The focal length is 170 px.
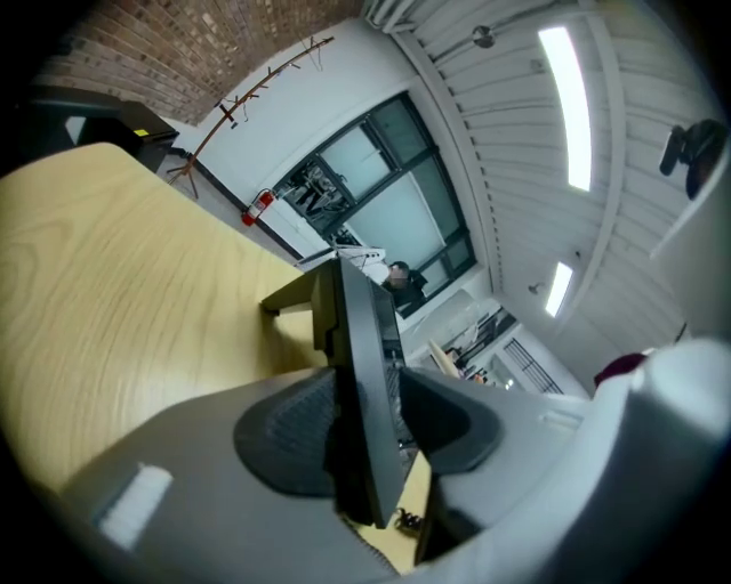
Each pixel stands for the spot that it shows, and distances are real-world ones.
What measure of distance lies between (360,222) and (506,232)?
2.373 meters

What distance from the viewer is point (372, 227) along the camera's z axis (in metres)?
2.399

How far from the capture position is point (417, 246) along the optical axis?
2.809m

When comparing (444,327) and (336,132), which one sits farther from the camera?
(444,327)

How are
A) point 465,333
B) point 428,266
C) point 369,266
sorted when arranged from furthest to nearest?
point 465,333, point 428,266, point 369,266

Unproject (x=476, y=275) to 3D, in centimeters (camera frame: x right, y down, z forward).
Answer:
(228.3, -21.5, 322.1)

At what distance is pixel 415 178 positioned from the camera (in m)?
2.176

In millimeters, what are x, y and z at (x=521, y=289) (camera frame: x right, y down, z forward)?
(3145, 69, 2814)

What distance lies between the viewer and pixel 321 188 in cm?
192.0

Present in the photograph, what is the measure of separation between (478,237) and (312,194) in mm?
2844

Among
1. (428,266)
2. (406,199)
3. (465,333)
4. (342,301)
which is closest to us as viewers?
(342,301)

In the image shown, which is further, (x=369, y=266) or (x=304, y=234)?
(x=304, y=234)

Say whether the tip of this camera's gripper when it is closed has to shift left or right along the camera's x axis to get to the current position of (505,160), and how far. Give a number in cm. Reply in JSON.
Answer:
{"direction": "right", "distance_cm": 162.6}

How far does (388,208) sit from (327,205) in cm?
85.9

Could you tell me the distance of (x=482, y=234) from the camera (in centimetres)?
258.1

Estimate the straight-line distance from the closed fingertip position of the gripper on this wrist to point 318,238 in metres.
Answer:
2.213

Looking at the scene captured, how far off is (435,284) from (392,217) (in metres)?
1.800

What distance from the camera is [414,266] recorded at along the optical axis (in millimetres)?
3011

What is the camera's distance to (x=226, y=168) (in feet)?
4.023

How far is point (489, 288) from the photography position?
365.8 cm

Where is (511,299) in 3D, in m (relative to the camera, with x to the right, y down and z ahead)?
(3.487, 0.332, 3.446)

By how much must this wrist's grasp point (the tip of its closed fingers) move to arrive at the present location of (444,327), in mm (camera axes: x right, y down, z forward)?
(1498, 765, 3000)

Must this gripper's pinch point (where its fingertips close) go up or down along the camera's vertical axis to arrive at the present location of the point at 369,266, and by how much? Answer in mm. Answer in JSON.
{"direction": "up", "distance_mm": 212}

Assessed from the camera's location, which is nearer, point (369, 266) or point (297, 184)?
point (369, 266)

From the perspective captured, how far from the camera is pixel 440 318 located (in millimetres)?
3188

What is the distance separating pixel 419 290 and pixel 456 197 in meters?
1.796

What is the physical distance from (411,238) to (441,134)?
1.587 meters
